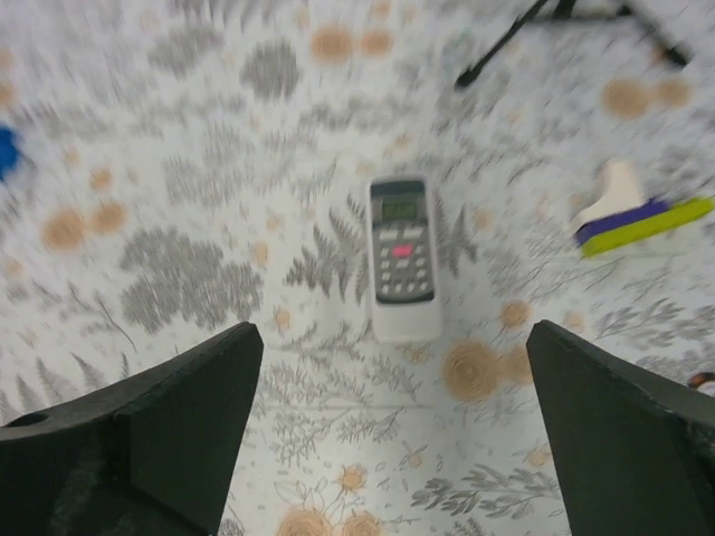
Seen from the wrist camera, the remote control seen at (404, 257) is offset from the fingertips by 0.3 inches to the right.
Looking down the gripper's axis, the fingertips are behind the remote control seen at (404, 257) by 6.6 inches.
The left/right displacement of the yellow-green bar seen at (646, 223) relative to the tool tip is 7.2 inches to the right.
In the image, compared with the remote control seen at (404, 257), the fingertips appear lower.
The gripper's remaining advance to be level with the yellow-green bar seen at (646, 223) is 6.7 inches.
